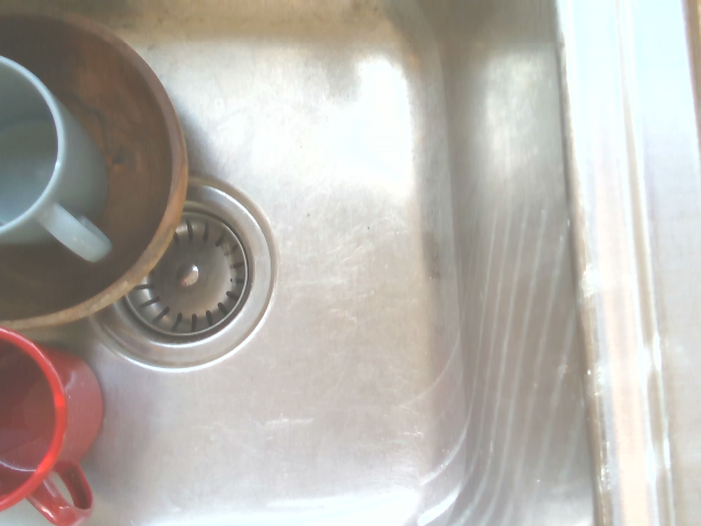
what is distance of pixel (256, 49) to the camera Answer: The camera sees pixel (256, 49) at a depth of 378 millimeters.
What's the camera's distance to pixel (216, 412)? Answer: The camera sees pixel (216, 412) at a depth of 365 millimeters.
Where along the depth axis is pixel (385, 46), counting from the camera? Answer: From the viewpoint of this photo, pixel (385, 46) is 378 millimeters away.
how far away is pixel (19, 125) from the camera in this shot Answer: Looking through the camera, pixel (19, 125) is about 353 millimeters away.
